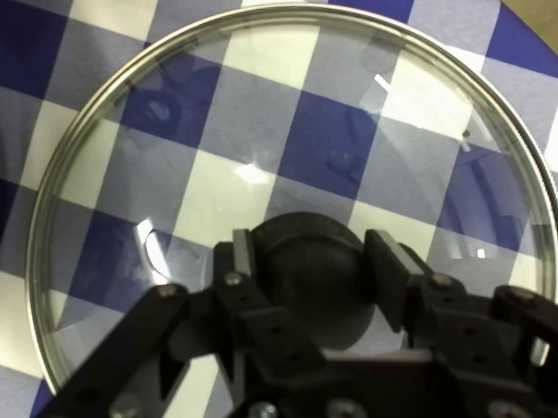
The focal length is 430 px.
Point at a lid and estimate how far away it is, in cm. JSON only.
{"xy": [296, 108], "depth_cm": 20.8}
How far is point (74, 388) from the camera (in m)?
0.085
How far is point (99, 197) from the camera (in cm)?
21.0
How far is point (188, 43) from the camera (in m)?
0.204
